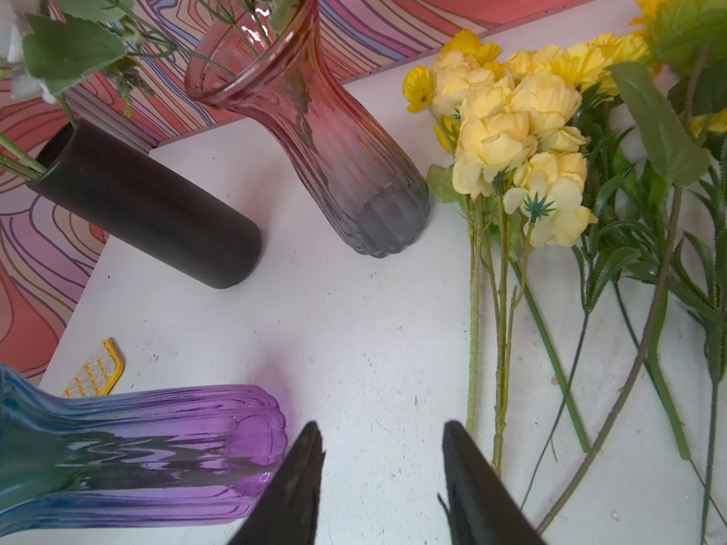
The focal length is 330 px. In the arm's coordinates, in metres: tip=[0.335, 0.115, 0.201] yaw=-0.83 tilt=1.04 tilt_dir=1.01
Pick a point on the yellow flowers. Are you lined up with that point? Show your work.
Yellow flowers: at (509, 129)
Where the gripper would land if lowered vertically: (483, 448)
Gap right in the picture ~ 0.060 m
Gap up in the picture ~ 0.187 m
Picture right, in the arm's axes = (cos(yaw), sin(yaw)) = (cos(-0.83), sin(-0.83)) = (0.675, -0.738)
Picture up, in the arm's axes = (-sin(yaw), cos(yaw)) = (0.738, 0.675)
Move = gap right * picture right + gap up * picture up = 0.060 * (0.675, -0.738) + 0.187 * (0.738, 0.675) = (0.179, 0.082) m
Goal = tip + move = (0.335, 0.115) + (0.179, 0.082) = (0.514, 0.197) m
Length of the move = sqrt(0.179**2 + 0.082**2) = 0.197 m
Lined up (within 0.02 m)? 0.197 >= 0.02, so no
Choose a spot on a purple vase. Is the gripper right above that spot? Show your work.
Purple vase: at (156, 442)
Where the gripper would land if lowered vertically: (483, 448)
Gap right in the picture ~ -0.205 m
Gap up in the picture ~ 0.001 m
Picture right, in the arm's axes = (cos(yaw), sin(yaw)) = (cos(-0.83), sin(-0.83)) = (0.675, -0.738)
Picture up, in the arm's axes = (-sin(yaw), cos(yaw)) = (0.738, 0.675)
Move = gap right * picture right + gap up * picture up = -0.205 * (0.675, -0.738) + 0.001 * (0.738, 0.675) = (-0.138, 0.152) m
Goal = tip + move = (0.335, 0.115) + (-0.138, 0.152) = (0.197, 0.267) m
Length of the move = sqrt((-0.138)**2 + 0.152**2) = 0.205 m
Lined up (within 0.02 m)? 0.205 >= 0.02, so no
